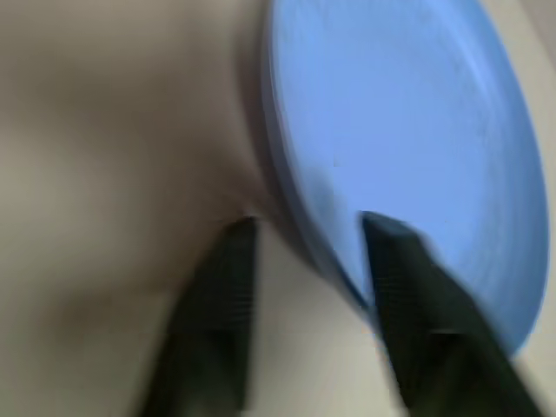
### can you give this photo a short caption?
a blurry close-up of a round blue dish on a pale surface, with dark gripper fingers in front.

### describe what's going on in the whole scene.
a shallow, round blue dish that looks like a plate sits on a plain beige surface, partly cut off by the top of the frame. two dark gripper fingers reach in from the bottom, with one overlapping the dish's rim. the image is quite blurry and there are soft shadows on the left.

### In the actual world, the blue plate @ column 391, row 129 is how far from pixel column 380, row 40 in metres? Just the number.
0.044

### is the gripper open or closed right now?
it's open, with a clear gap between the two fingers.

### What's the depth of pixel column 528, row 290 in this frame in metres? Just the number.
0.168

